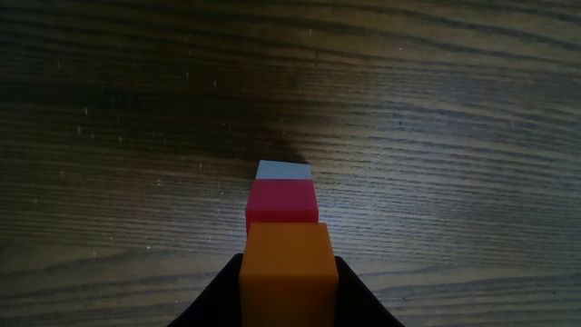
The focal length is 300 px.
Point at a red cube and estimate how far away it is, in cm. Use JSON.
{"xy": [282, 202], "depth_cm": 11.0}
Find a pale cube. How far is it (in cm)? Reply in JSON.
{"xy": [282, 170], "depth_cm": 14.2}
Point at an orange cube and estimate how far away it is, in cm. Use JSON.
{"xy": [286, 263], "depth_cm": 8.1}
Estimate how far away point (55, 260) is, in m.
0.17
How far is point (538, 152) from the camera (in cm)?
15.0
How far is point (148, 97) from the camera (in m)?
0.14
